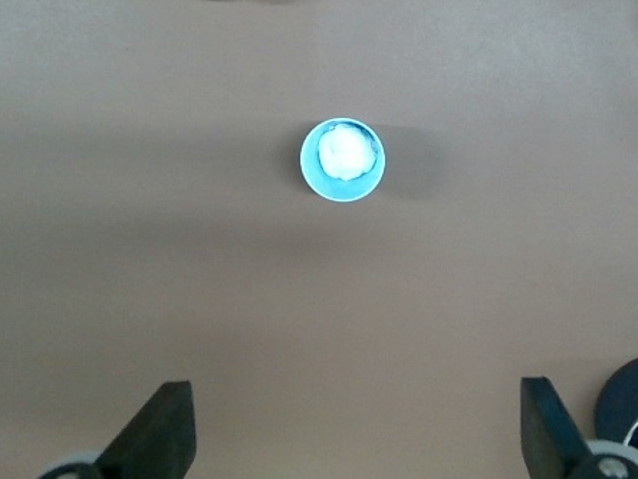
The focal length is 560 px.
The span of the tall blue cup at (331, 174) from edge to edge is 0.081 m.
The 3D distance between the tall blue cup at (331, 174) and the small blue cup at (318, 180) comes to 0.020 m.
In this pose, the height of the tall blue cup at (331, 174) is 0.046 m.
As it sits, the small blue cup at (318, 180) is 0.057 m tall.
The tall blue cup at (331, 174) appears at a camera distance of 0.565 m.
